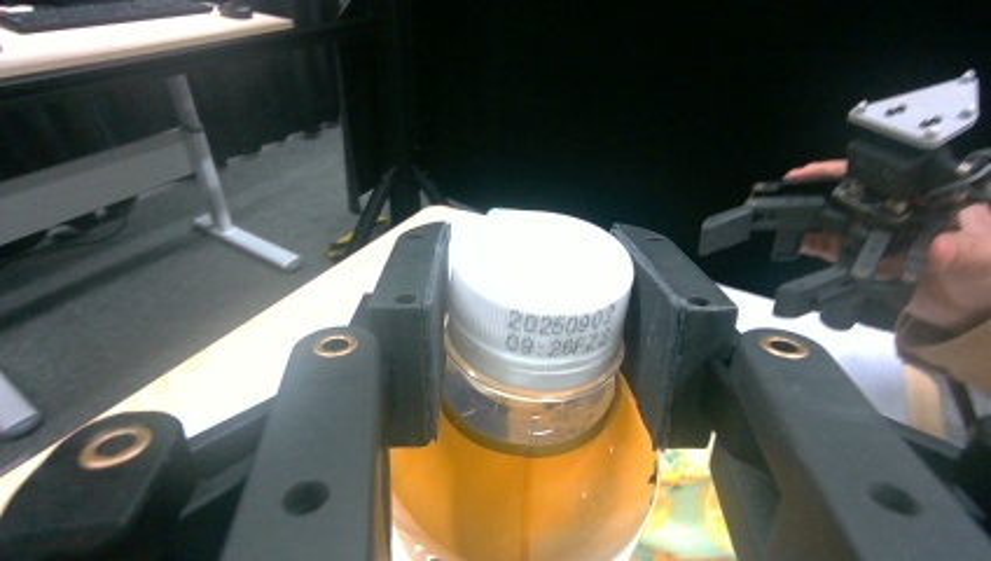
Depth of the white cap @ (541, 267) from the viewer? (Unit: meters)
Approx. 0.091 m
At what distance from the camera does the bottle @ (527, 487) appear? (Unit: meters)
Approx. 0.094 m
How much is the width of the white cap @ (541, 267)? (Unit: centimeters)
Approx. 3.1 cm
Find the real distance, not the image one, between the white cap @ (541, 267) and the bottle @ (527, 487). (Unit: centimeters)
Approx. 4.1 cm
